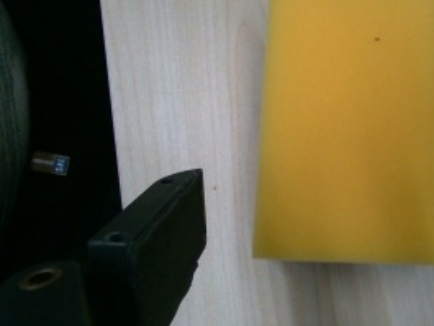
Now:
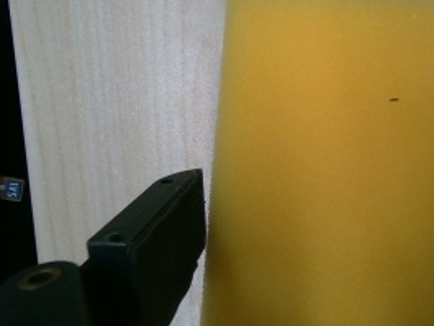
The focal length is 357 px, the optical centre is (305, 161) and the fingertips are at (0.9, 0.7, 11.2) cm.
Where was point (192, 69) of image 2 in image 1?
[233, 50]
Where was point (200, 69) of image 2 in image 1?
[239, 49]
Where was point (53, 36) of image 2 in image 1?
[133, 28]
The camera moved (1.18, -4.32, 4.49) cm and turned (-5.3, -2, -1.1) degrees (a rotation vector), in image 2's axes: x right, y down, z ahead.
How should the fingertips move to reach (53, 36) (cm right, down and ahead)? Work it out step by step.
Match in image 1: (133, 28)
Lens distortion: small
Corrected for the turn = (133, 28) rotated by (5.3, 2, 1.1) degrees = (145, -12)
Parallax in x = 145 - 53 = 92 px
Pixels from centre = 145 - 305 = -160 px
Depth = (focal length * move right - pixels from centre * move ahead) / parallax = (357 * 1.18 - (-160) * 4.49) / 92 = (421.26 - (-718.4)) / 92 = 1139.66 / 92 = 12.4 cm
Right of the camera: about -8.9 cm
Down from the camera: about -4.4 cm
From the fingertips = (right, down, depth) - fingertips = (-8.9, -4.4, 12.4) - (0.9, 0.7, 11.2) = (-9.8, -5.1, 1.2) cm
Would closing now pinch that exact spot? no
